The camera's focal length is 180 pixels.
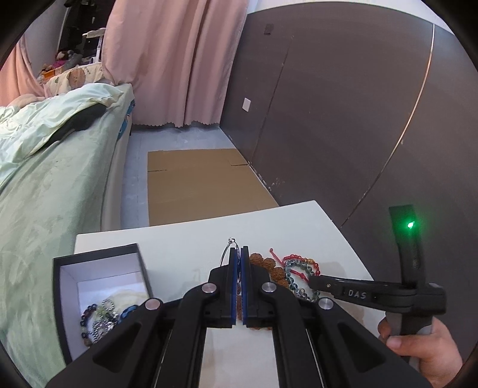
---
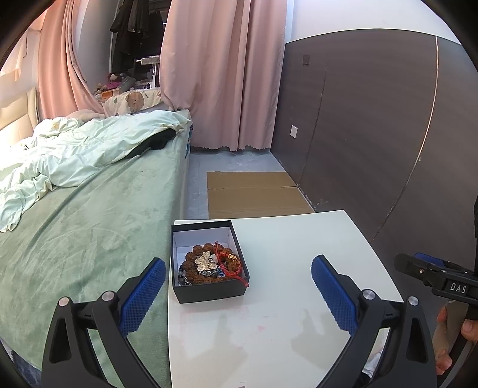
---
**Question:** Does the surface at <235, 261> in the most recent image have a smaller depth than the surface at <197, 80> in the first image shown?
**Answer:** yes

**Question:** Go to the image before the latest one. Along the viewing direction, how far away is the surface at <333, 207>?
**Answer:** 71.7 centimetres

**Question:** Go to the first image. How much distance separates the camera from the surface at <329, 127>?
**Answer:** 66.7 centimetres

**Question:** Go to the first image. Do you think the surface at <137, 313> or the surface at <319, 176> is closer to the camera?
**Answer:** the surface at <137, 313>

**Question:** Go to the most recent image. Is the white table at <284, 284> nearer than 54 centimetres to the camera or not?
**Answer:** yes

